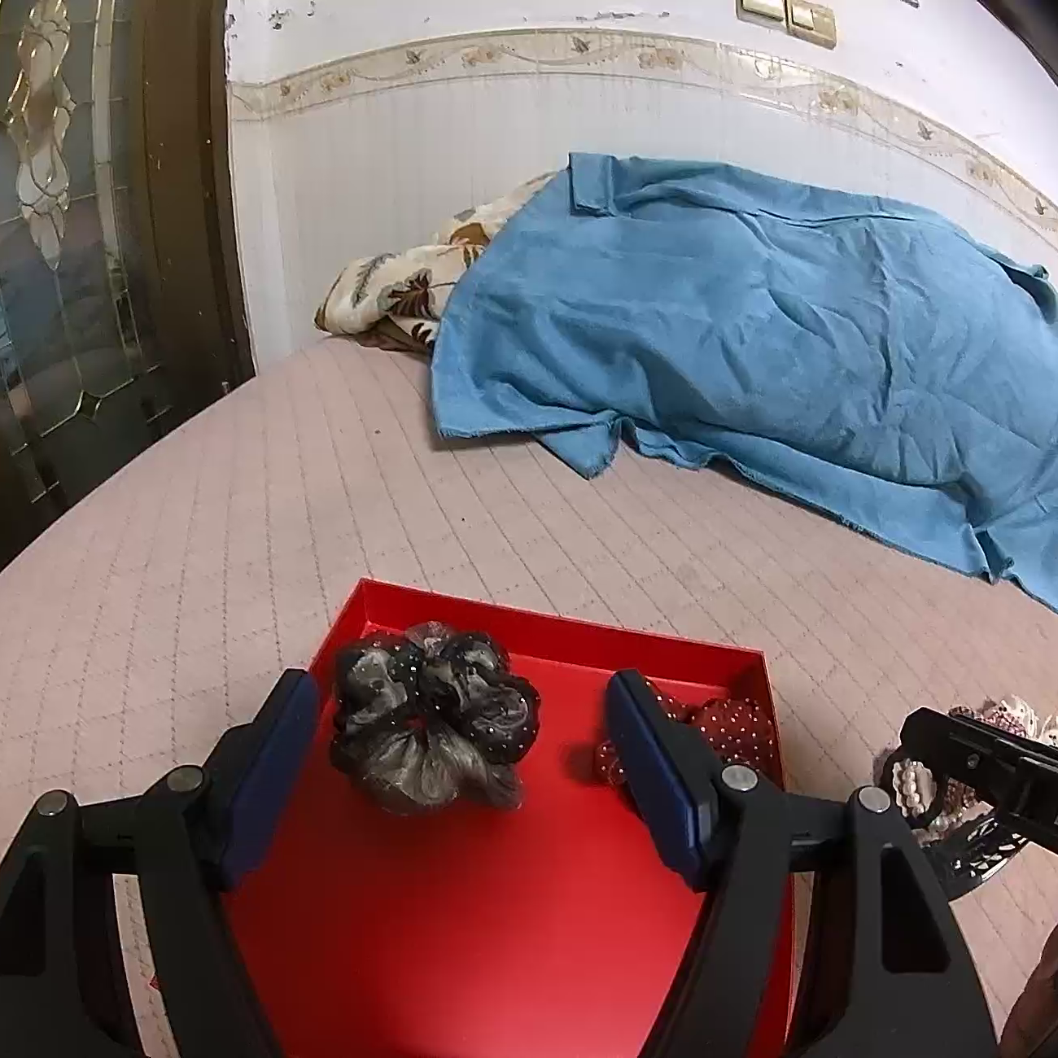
Can the hand, opened 40 millimetres, get around the black-and-grey scrunchie at (436, 725)? Reply YES or NO. NO
I want to know how far the black-and-grey scrunchie at (436, 725) is from the camera. Measure in millimeters. Leave out the unit. 204
